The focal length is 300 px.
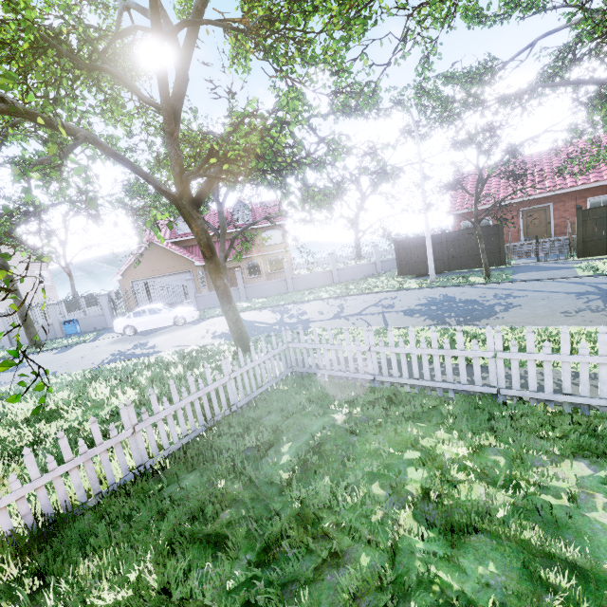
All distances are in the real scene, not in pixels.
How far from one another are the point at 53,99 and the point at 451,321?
12.5 meters

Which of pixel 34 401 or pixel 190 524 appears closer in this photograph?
pixel 190 524

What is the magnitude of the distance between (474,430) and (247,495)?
3.03 metres

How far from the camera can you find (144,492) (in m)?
3.93

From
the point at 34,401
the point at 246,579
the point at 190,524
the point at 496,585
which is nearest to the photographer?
the point at 496,585

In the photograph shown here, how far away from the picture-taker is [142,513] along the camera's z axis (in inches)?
140

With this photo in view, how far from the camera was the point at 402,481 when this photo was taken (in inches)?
133

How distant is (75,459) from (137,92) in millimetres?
8857

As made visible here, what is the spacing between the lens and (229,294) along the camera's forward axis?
9.34 meters

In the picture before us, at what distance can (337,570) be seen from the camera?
2555 mm

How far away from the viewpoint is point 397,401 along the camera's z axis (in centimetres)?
505

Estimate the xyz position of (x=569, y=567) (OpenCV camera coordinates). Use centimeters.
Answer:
(201, 199, 229)

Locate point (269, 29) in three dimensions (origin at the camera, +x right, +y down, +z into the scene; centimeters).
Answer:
(-87, -708, 785)

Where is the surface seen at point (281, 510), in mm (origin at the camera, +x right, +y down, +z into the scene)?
(-240, 2228, 3264)

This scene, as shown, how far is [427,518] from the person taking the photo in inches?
114

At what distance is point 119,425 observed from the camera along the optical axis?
5914mm

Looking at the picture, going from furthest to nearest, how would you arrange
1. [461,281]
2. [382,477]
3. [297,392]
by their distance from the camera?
[461,281] → [297,392] → [382,477]

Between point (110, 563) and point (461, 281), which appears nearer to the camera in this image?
point (110, 563)

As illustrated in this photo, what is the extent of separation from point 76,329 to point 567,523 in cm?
2202

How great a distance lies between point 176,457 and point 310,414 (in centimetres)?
214

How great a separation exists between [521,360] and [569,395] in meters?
1.72

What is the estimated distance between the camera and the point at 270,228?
32.8 meters

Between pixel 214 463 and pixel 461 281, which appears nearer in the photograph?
pixel 214 463
